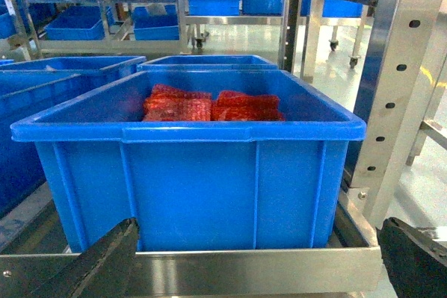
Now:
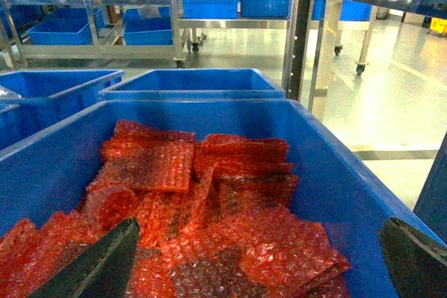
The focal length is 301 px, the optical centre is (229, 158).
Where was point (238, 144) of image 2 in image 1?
[243, 97]
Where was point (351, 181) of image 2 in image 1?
[311, 99]
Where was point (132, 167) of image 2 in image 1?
[169, 112]
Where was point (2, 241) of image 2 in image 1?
hidden
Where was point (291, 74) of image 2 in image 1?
[285, 58]
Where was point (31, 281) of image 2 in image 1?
hidden
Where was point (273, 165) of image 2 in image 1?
[268, 113]
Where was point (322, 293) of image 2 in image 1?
hidden
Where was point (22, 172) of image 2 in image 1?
[110, 102]
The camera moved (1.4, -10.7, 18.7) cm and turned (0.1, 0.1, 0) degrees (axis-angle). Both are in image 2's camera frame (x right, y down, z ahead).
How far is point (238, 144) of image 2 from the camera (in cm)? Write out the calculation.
Match in image 1: (243, 97)
Lens distortion: small
With the camera's turn undone = (243, 97) rotated by (-0.1, -0.1, 0) degrees = (242, 98)
Disparity in y = 98 − 144 = -46 px
Pixels from centre = 98 − 158 = -60 px
Depth = (focal length × move down − pixels from centre × move ahead) ÷ disparity = (301 × (-10.7) − (-60) × 18.7) ÷ (-46) = (-3220.7 − (-1122)) ÷ (-46) = -2098.7 ÷ (-46) = 45.6 cm
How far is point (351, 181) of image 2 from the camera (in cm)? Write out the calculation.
Match in image 1: (311, 99)
Lens distortion: small
With the camera's turn undone = (311, 99) rotated by (-0.1, -0.1, 0) degrees = (310, 100)
Disparity in y = 100 − 181 = -81 px
Pixels from centre = 100 − 158 = -58 px
Depth = (focal length × move down − pixels from centre × move ahead) ÷ disparity = (301 × (-10.7) − (-58) × 18.7) ÷ (-81) = (-3220.7 − (-1084.6)) ÷ (-81) = -2136.1 ÷ (-81) = 26.4 cm
